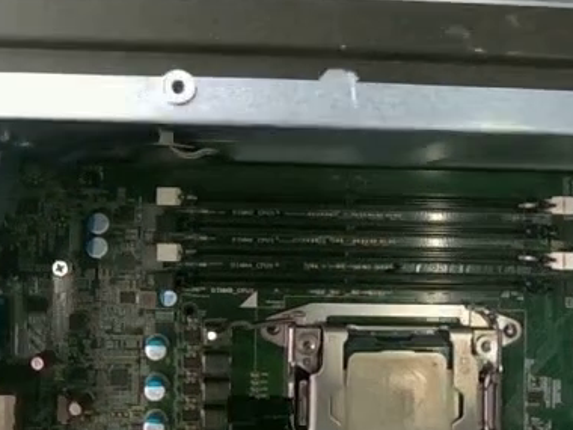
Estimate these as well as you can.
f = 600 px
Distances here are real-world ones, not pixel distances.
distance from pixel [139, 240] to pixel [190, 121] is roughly 15.1 cm
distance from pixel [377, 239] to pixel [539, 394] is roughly 8.9 cm
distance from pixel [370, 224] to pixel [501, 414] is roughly 8.9 cm
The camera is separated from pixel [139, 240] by 22.6 cm.
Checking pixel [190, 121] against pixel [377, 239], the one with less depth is pixel [190, 121].
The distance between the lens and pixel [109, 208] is 22.5 cm.
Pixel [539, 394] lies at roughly 25.0 cm from the camera.
